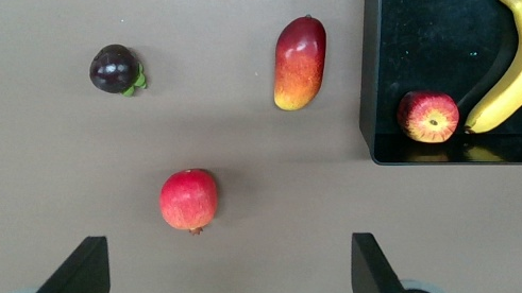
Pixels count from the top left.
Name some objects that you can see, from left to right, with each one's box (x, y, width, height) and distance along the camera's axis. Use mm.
- red pomegranate: [159, 169, 59, 66]; 521 mm
- red apple: [397, 90, 62, 53]; 506 mm

